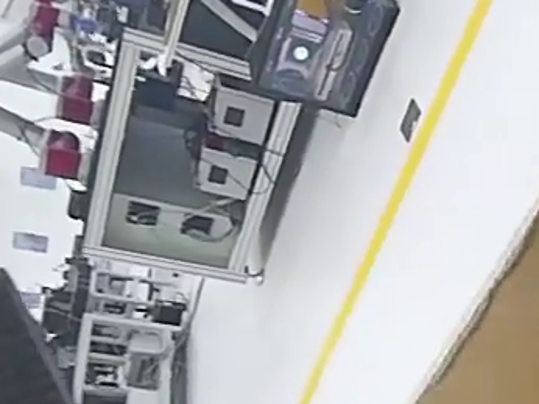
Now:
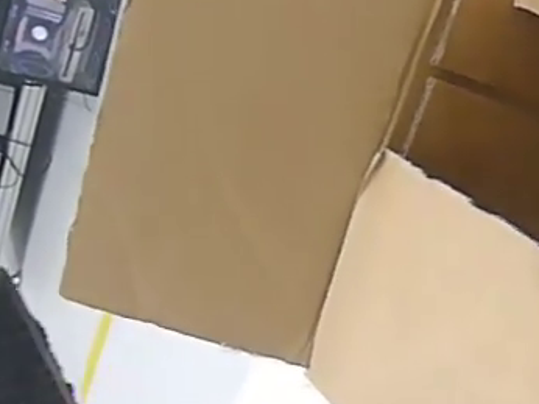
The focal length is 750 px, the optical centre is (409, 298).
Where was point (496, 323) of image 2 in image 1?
out of view
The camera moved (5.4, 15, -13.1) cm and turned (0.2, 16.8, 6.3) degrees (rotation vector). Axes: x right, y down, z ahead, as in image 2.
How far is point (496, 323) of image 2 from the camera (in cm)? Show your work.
In image 1: out of view, so can't triangulate
Depth ≈ 26.8 cm
